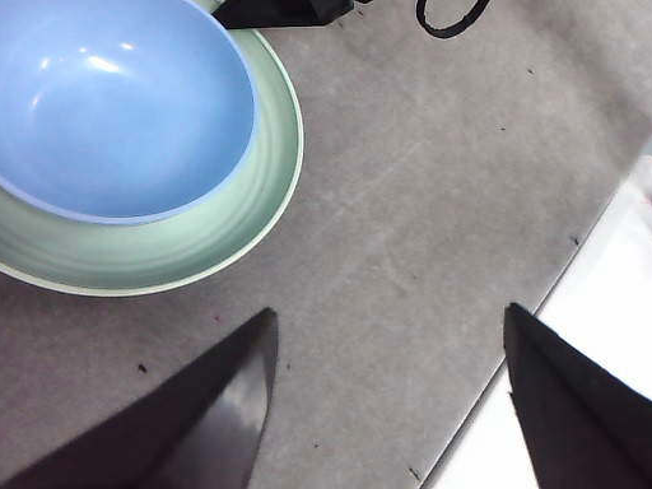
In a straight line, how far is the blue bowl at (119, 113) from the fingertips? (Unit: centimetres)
about 25.8 cm
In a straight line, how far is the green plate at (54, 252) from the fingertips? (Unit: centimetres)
about 21.7 cm
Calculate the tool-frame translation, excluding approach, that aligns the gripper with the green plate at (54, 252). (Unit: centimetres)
left by 15.9 cm / down by 5.4 cm
